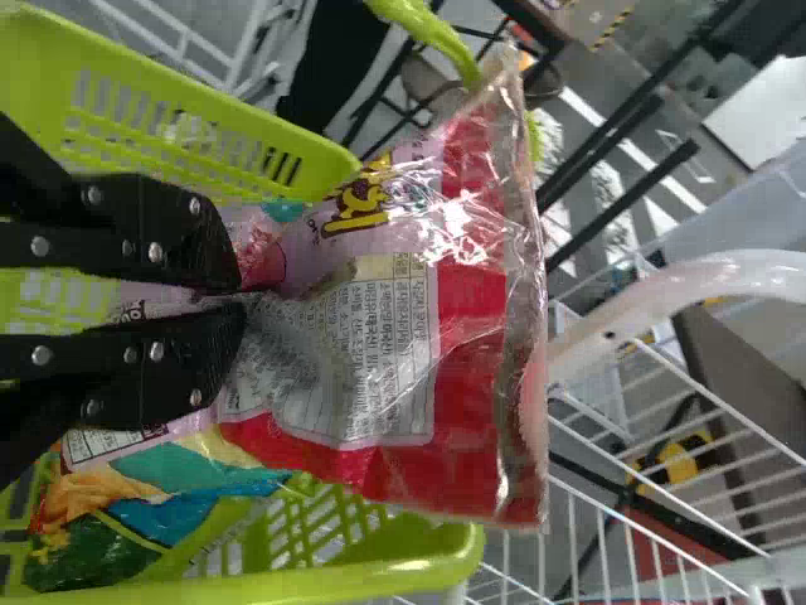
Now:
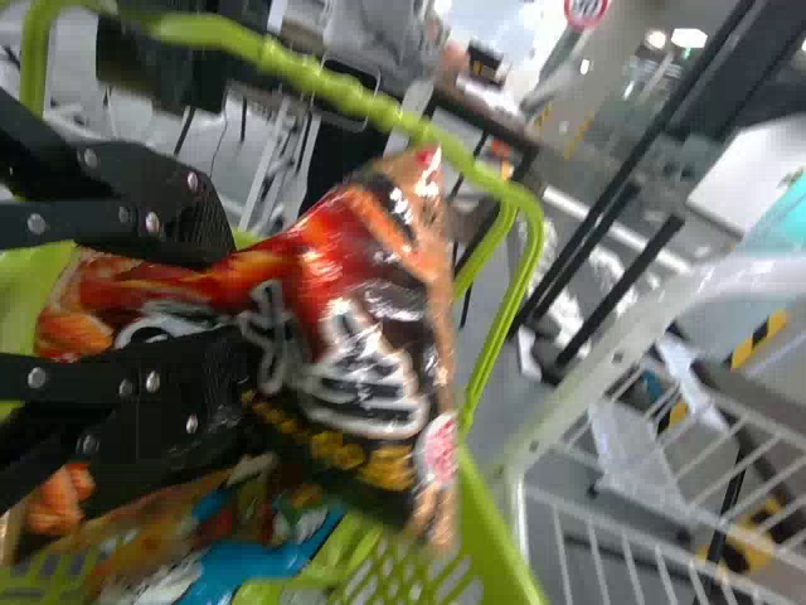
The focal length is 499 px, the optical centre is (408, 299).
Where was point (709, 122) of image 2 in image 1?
[753, 45]
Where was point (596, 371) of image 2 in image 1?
[585, 341]
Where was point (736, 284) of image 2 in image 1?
[763, 281]
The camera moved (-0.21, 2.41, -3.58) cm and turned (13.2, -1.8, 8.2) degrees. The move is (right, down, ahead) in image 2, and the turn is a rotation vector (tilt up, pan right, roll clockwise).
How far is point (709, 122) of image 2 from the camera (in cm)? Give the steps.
Match in image 1: (753, 45)
Lens distortion: small
With the camera's turn undone = (753, 45) rotated by (-13.2, 1.8, -8.2) degrees = (714, 130)
Parallax in y = 130 − 122 = 8 px, too small to triangulate
Depth by eye ≈ 171.8 cm
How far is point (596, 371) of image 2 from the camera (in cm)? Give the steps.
Match in image 1: (585, 341)
Lens distortion: small
With the camera's turn undone = (585, 341) rotated by (-13.2, 1.8, -8.2) degrees = (624, 433)
Parallax in y = 433 − 371 = 62 px
Pixels from centre = 433 − 299 = 134 px
Depth = (focal length × move down − pixels from centre × move ahead) ÷ parallax = (499 × 2.41 − 134 × (-3.58)) ÷ 62 = (1202.59 − (-479.72)) ÷ 62 = 1682.31 ÷ 62 = 27.1 cm
